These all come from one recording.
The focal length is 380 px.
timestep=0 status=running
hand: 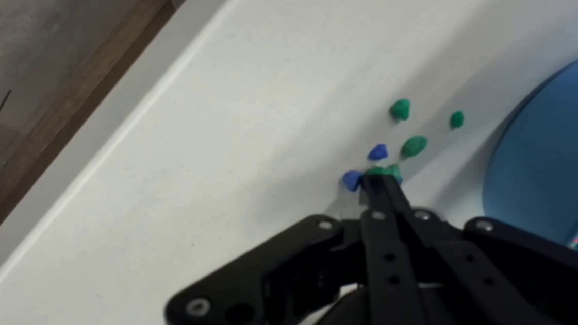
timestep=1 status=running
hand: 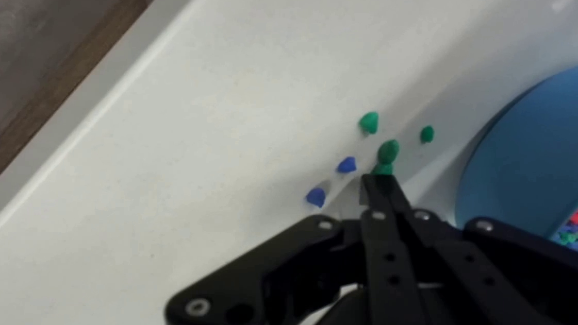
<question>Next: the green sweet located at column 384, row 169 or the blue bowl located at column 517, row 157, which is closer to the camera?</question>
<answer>The blue bowl</answer>
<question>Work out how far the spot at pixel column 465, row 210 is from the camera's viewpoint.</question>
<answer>17.6 cm</answer>
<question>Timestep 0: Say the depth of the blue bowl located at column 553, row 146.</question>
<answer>14.4 cm</answer>
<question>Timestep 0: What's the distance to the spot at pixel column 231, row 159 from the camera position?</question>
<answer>14.2 cm</answer>
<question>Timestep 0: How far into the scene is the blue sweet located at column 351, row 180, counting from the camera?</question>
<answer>16.6 cm</answer>
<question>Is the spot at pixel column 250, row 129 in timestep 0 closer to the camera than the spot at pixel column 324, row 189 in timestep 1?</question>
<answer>Yes</answer>
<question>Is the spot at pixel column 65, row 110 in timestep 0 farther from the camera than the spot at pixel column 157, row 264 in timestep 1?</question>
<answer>Yes</answer>
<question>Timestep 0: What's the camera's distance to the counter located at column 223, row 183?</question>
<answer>14.7 cm</answer>
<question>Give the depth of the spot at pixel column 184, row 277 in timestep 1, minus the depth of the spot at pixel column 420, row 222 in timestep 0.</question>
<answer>4.5 cm</answer>
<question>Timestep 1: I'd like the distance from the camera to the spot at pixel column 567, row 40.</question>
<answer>16.7 cm</answer>
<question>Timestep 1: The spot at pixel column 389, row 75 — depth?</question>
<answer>14.5 cm</answer>
